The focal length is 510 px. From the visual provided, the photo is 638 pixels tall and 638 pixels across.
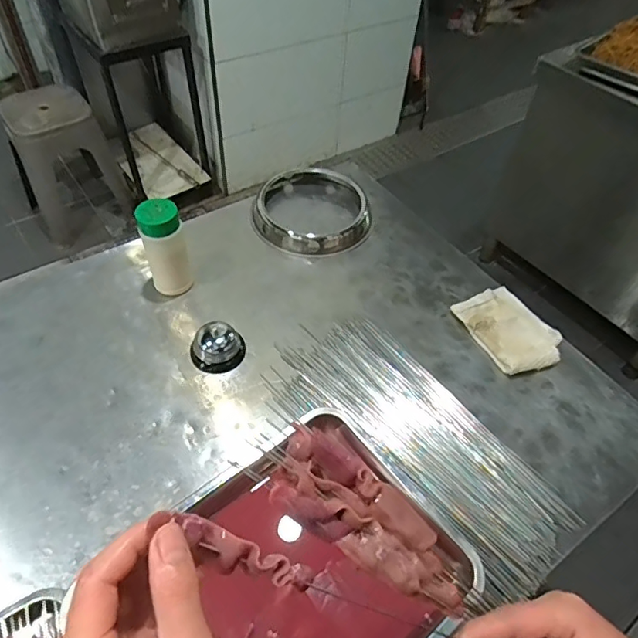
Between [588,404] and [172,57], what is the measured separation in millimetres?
1997

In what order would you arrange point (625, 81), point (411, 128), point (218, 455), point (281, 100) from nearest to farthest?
point (218, 455)
point (625, 81)
point (281, 100)
point (411, 128)

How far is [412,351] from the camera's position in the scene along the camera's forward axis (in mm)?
791

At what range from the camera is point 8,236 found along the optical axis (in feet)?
6.470

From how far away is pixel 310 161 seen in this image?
2371mm

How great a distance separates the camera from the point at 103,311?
2.644ft

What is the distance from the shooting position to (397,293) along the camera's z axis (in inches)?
34.37

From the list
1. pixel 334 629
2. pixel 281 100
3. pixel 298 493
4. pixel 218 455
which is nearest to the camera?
pixel 298 493

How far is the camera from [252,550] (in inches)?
10.60

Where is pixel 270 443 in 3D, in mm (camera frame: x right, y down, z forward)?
(-65, 169, 686)

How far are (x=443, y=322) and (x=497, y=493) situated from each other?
0.294 meters

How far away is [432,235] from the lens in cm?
95.5

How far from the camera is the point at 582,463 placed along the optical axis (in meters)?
0.695

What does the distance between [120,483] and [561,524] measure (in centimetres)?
56.3

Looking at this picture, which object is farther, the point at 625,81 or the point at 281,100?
the point at 281,100

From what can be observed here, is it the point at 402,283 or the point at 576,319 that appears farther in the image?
the point at 576,319

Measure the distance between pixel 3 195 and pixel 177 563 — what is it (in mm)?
2378

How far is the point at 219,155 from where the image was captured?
2.081 m

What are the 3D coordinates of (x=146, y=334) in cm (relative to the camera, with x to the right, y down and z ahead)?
(-26.8, 2.3, 78.5)

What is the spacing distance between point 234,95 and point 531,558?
186.5 centimetres

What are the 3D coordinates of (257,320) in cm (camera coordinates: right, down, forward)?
(-9.8, 0.2, 81.0)

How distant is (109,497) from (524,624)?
1.637 feet

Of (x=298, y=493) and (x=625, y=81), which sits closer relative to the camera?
(x=298, y=493)
